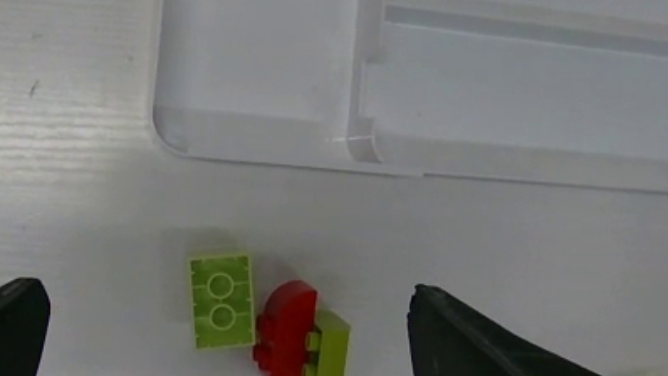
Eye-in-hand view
Would a ruler show the lime lego near column 219, row 299 as wider than 7 centimeters? Write 1 for yes and 0 for no. 0
Okay, and how long is the lime lego near column 219, row 299? 4.7 centimeters
Find the distance between the red lego near column 286, row 344 and the camera. 32.5 centimeters
How much is the distance from the lime lego near column 219, row 299 to the red lego near column 286, row 344? 4.0 centimeters
